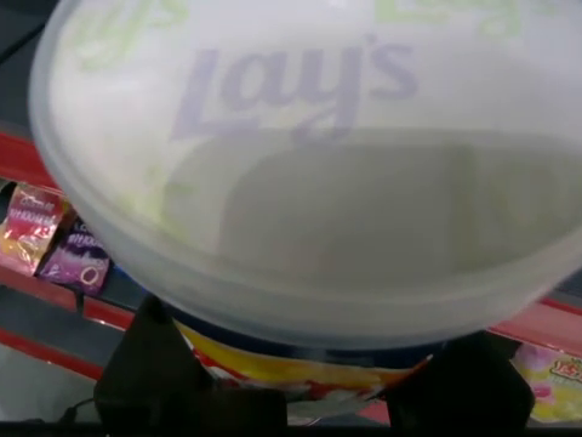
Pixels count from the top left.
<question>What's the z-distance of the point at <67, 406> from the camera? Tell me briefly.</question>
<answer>The point at <67, 406> lies at roughly 37.2 inches from the camera.</answer>
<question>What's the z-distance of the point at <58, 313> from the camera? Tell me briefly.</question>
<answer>The point at <58, 313> lies at roughly 38.9 inches from the camera.</answer>
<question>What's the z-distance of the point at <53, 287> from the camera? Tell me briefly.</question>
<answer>The point at <53, 287> lies at roughly 25.6 inches from the camera.</answer>
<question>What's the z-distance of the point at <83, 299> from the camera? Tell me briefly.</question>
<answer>The point at <83, 299> lies at roughly 25.7 inches from the camera.</answer>
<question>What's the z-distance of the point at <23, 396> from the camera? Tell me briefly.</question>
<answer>The point at <23, 396> lies at roughly 36.7 inches from the camera.</answer>
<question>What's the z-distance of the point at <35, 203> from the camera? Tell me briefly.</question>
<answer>The point at <35, 203> lies at roughly 27.3 inches from the camera.</answer>
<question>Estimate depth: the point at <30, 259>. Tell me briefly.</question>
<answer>Along the camera's viewing axis, the point at <30, 259> is 26.1 inches out.</answer>
